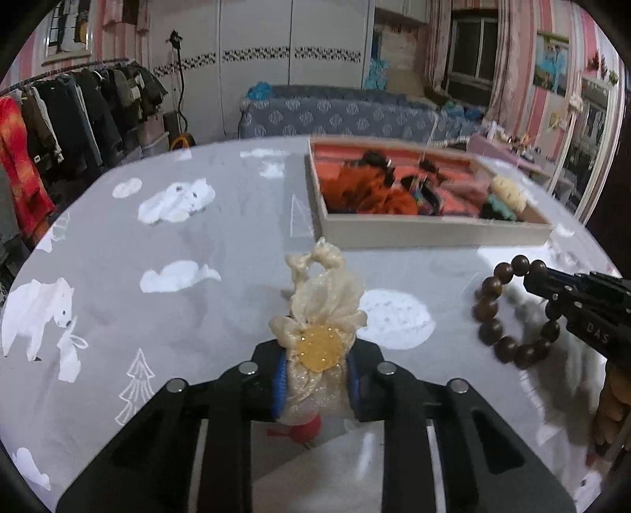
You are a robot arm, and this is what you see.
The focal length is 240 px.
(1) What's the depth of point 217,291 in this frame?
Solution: 17 centimetres
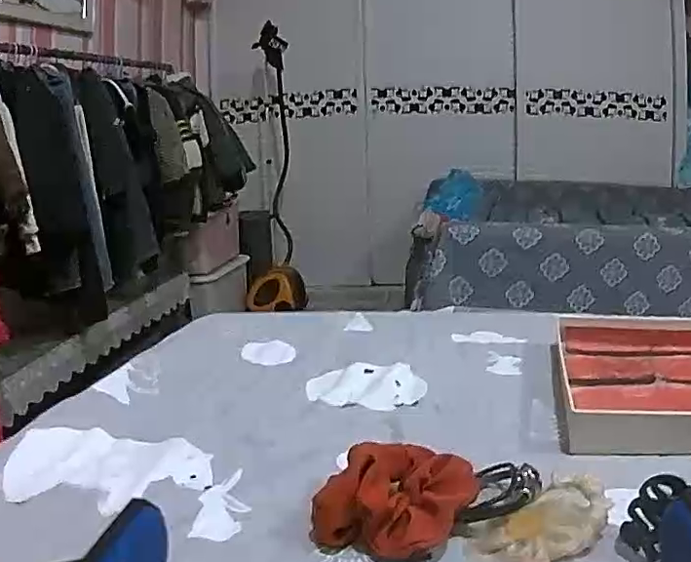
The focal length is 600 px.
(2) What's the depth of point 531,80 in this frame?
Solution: 345 centimetres
